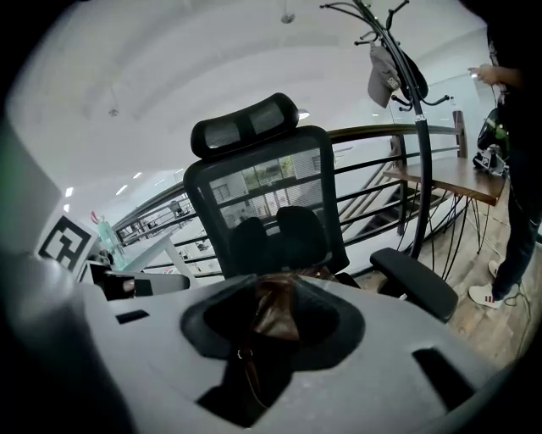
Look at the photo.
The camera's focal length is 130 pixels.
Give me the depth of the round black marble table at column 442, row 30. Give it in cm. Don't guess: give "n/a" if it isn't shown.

n/a

So how far away from us is the spot at pixel column 232, row 262 in this picture in cm?

I'd say 41.1 cm.

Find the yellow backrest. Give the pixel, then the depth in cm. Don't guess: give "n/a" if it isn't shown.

n/a

Give a pixel on the backrest, and its distance along the optical axis in cm. Don't guess: give "n/a" if it isn't shown.

column 272, row 195, 39.5 cm

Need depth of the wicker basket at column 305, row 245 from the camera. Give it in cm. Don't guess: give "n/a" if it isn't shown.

n/a

